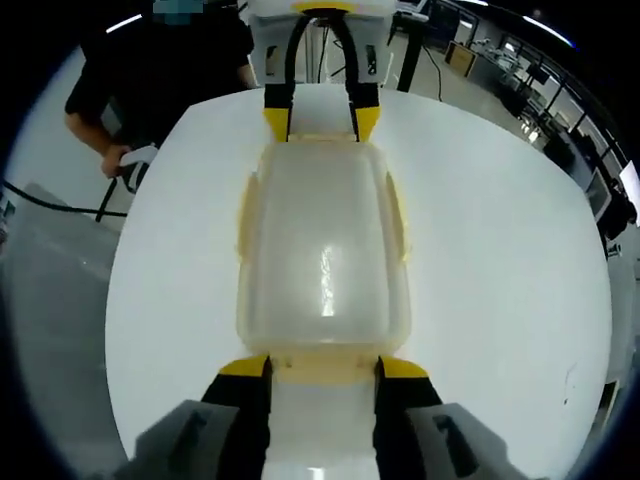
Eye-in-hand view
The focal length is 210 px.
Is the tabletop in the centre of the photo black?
No, it is white.
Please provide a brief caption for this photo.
Robotic grippers at a plastic container on a white table
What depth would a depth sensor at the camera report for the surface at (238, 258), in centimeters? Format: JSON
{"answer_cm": 14.3}
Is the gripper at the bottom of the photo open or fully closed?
Open, with its fingers apart
